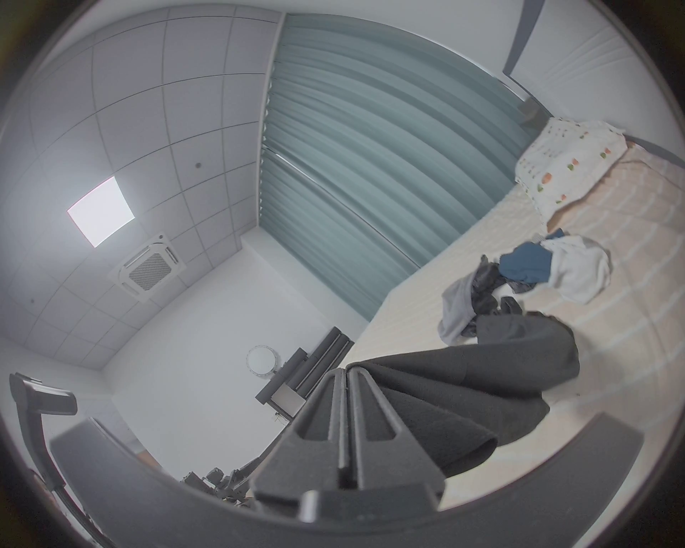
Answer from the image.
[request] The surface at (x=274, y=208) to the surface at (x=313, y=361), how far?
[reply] The real-world distance between the surface at (x=274, y=208) and the surface at (x=313, y=361) is approximately 247.7 cm.
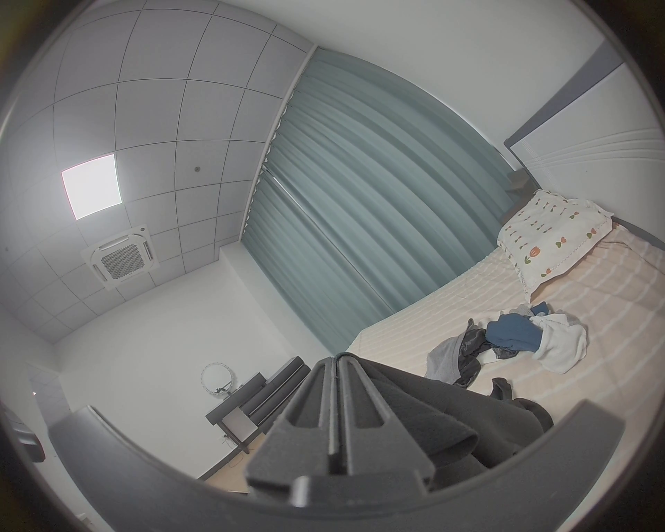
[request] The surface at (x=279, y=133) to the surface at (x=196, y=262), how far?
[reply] The real-world distance between the surface at (x=279, y=133) and the surface at (x=196, y=262) is approximately 256.9 cm.
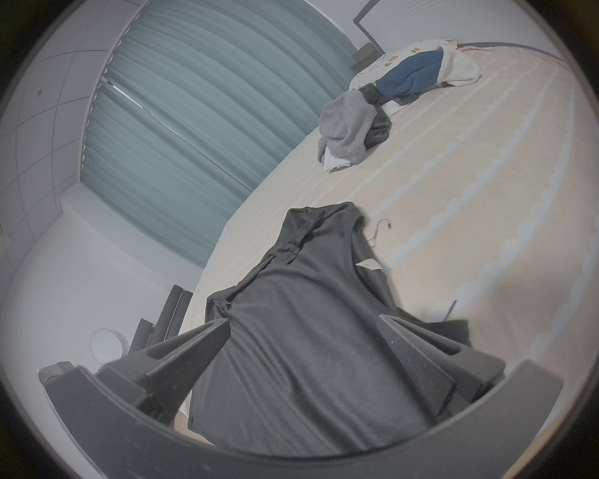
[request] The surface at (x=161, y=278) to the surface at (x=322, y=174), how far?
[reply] The real-world distance between the surface at (x=161, y=278) and the surface at (x=322, y=174) is approximately 255.7 cm.
